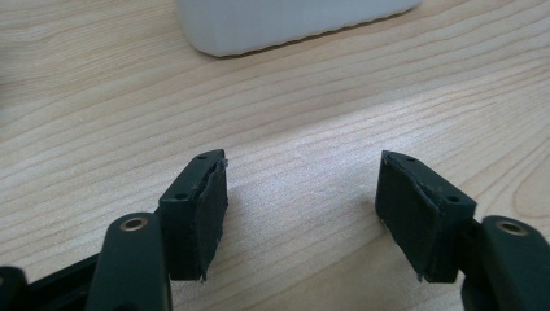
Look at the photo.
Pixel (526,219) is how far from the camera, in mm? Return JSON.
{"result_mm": 105}

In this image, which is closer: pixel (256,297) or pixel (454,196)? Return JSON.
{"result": "pixel (454,196)"}

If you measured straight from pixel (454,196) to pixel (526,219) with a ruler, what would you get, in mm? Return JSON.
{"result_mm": 67}

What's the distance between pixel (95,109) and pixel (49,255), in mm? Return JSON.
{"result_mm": 66}

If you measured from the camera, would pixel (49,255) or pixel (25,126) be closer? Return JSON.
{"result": "pixel (49,255)"}

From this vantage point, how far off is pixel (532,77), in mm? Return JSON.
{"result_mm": 142}

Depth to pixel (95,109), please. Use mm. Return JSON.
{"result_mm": 130}

